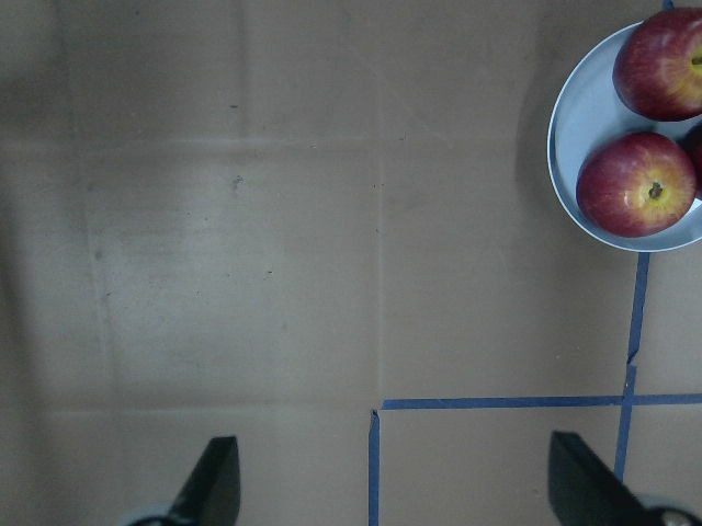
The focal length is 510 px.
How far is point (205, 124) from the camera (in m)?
0.416
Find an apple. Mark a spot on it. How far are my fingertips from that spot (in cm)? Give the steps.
Where the fingertips would meet: pixel (392, 450), depth ≈ 16.0 cm
Apple: pixel (637, 181), depth ≈ 35.9 cm
Forward = object depth - fingertip depth = 35.9 - 16.0 = 19.9 cm
Right of the fingertips ≈ 18.8 cm
Down from the fingertips ≈ -11.6 cm
Distance = √(forward² + right² + down²) = √(19.9² + 18.8² + (-11.6)²) = 29.7 cm
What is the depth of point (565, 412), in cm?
47.5
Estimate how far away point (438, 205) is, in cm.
43.2
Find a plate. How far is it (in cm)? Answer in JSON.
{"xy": [590, 115], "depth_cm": 41.2}
